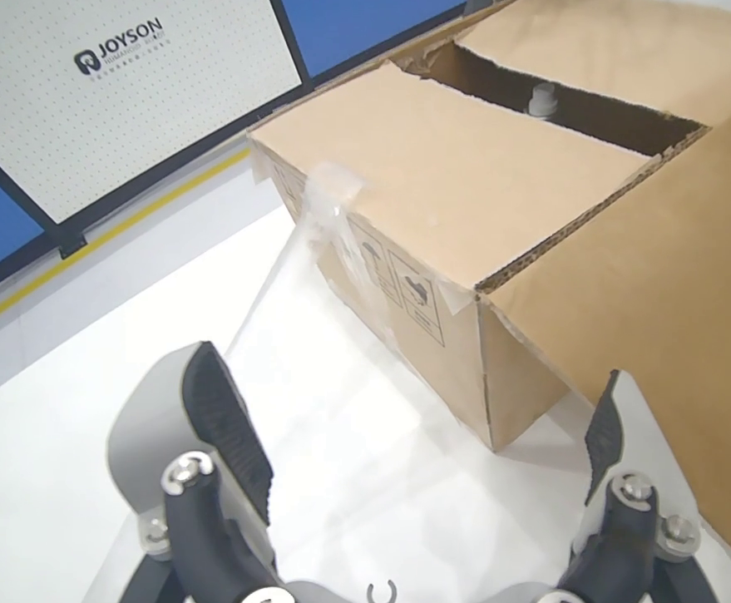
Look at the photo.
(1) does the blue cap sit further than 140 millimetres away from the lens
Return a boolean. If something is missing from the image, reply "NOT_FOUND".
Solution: NOT_FOUND
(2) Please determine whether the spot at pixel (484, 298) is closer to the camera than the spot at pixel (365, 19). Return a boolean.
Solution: True
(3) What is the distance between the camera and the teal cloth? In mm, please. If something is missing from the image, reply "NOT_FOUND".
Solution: NOT_FOUND
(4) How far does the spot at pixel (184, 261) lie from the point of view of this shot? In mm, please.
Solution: 1822 millimetres
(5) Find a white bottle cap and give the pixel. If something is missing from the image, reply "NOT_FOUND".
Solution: (543, 101)
